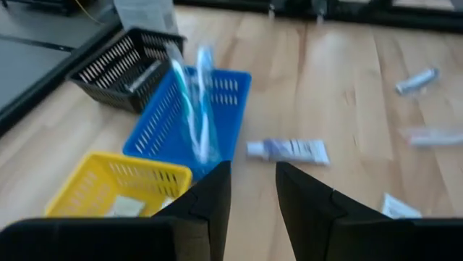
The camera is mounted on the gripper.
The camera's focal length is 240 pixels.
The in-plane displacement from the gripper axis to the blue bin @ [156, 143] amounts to 10.6 centimeters to the left and 5.7 centimeters down.
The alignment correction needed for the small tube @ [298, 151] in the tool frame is 6.8 centimeters to the right and 6.3 centimeters down.
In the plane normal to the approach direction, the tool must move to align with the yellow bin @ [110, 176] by 14.2 centimeters to the left and 7.3 centimeters down.
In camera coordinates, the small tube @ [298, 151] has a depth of 28.4 centimeters.
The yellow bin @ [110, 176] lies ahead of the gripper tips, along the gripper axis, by 12.0 centimeters.
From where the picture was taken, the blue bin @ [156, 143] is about 29.1 centimeters away.
